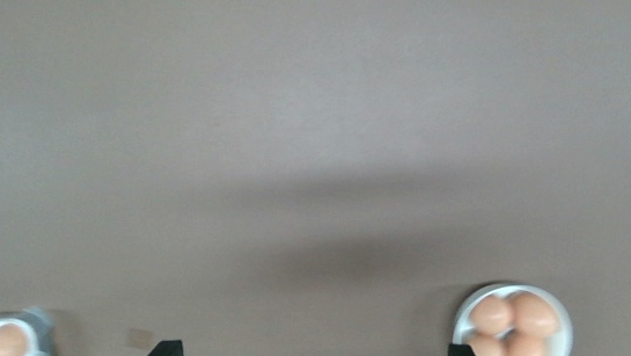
Horizontally speaking, does the small smooth orange-brown egg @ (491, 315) need to move left or right to be in the middle of the image?
left

Is the 6.9 cm finger gap wide enough to fit the small smooth orange-brown egg? Yes or no?
yes

the move from the small smooth orange-brown egg @ (491, 315) to the white bowl @ (560, 341) in camera left/right, up/down, forward/back? Answer in centimetres.
8.0 right, 3.3 down and 1.7 forward

